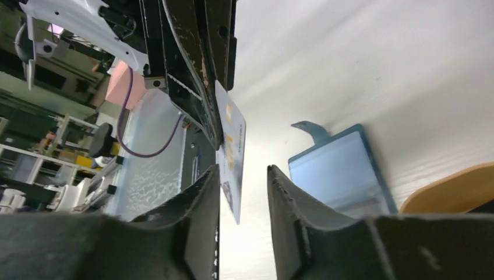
How far is the pale VIP card seen at (x=229, y=154) from the end of the gripper fingers (centimeters)? Just the number.

1.8

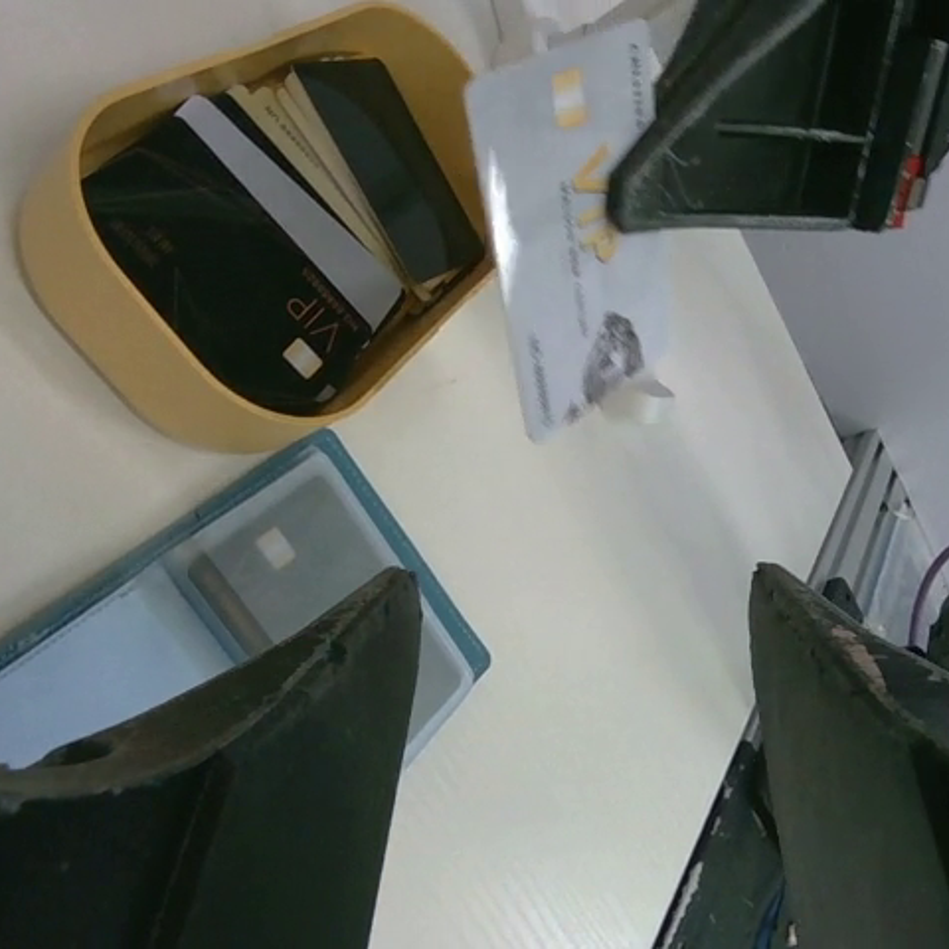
How far is the tan tray seen at (x=87, y=295) from the end of the gripper fingers (centimeters)? Just the number.

15.2

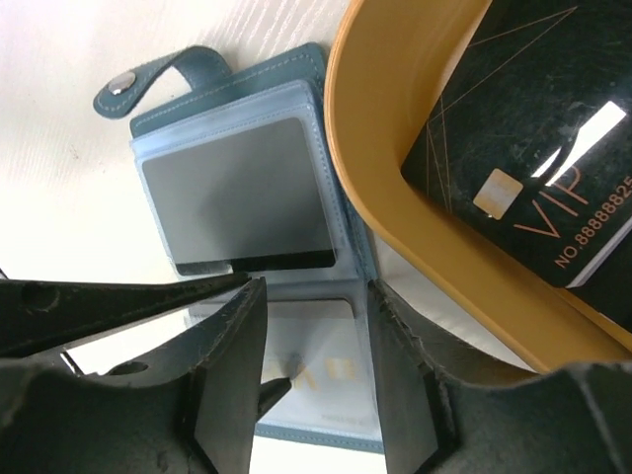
How far is the card holder seen at (x=254, y=212) from the end of the gripper fingers (centimeters)? Just the number.

3.8

